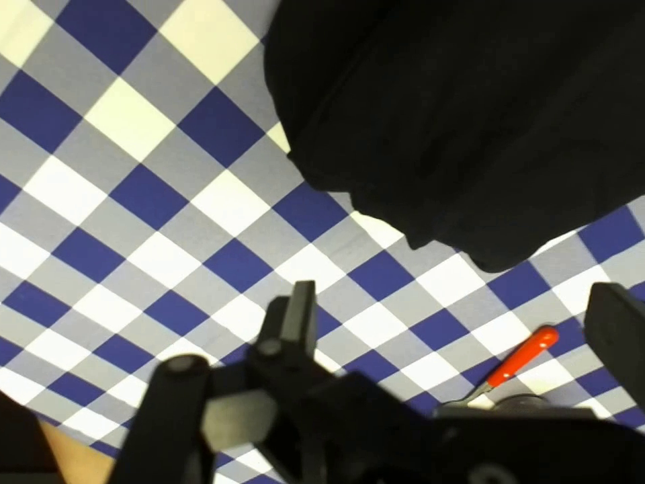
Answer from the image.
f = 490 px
Operator: how about point (282, 26), is it farther than 500 mm from the camera
(Y/N)
Robot: N.
Operator: Would you say point (549, 298) or the black clothing at (517, 121) is farther from the camera? Use a full sentence.
Robot: Of point (549, 298) and the black clothing at (517, 121), the one with the larger depth is point (549, 298).
